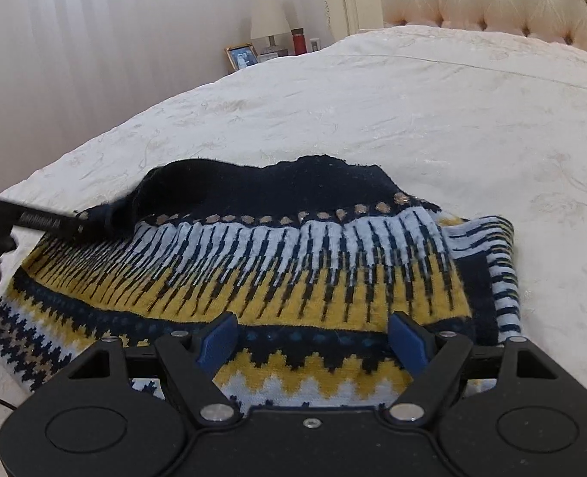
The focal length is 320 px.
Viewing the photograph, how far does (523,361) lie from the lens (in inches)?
2.80

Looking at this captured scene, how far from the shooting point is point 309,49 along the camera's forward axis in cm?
133.9

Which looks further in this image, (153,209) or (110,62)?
(110,62)

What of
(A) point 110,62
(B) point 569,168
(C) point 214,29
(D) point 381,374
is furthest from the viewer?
(C) point 214,29

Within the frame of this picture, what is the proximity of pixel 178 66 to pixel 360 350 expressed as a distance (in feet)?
5.084

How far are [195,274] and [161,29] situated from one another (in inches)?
58.38

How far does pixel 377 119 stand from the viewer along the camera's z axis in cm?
38.3

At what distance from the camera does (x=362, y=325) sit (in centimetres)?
14.0

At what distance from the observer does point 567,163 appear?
0.770 ft

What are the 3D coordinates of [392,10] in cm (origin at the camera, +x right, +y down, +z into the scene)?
(34.5, -84.6, 91.8)

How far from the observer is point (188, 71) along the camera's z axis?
1.326 m

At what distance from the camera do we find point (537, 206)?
0.655 feet

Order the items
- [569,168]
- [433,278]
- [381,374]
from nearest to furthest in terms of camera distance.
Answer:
[381,374], [433,278], [569,168]

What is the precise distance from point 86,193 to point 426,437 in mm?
490

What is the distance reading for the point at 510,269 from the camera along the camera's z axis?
5.82 inches

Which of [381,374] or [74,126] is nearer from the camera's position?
[381,374]

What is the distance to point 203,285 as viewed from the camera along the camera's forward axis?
0.181 meters

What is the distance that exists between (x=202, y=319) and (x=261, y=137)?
0.292 m

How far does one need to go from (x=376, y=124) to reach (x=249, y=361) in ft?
1.070

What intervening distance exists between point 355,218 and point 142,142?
0.465 meters

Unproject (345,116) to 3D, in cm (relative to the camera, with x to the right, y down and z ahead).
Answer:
(6.7, -16.4, 40.7)

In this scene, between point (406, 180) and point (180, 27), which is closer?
point (406, 180)

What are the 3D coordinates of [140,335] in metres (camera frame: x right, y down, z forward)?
(-0.082, 0.050, 0.151)
